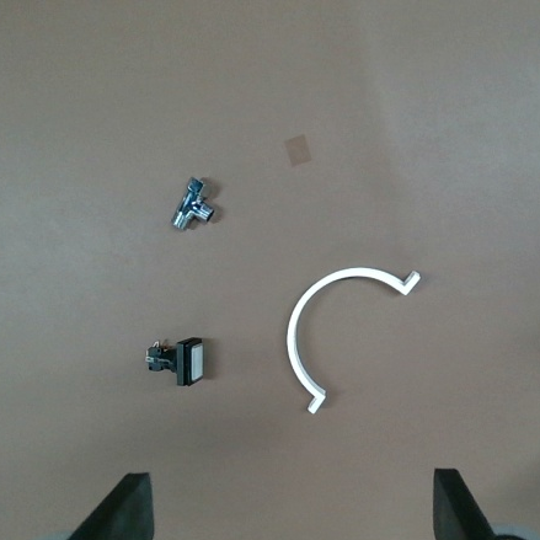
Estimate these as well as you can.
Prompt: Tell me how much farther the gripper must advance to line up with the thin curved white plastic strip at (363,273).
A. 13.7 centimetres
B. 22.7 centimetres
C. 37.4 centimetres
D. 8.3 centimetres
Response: C

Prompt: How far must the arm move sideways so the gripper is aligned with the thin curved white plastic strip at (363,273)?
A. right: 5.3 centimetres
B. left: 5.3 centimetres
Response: A

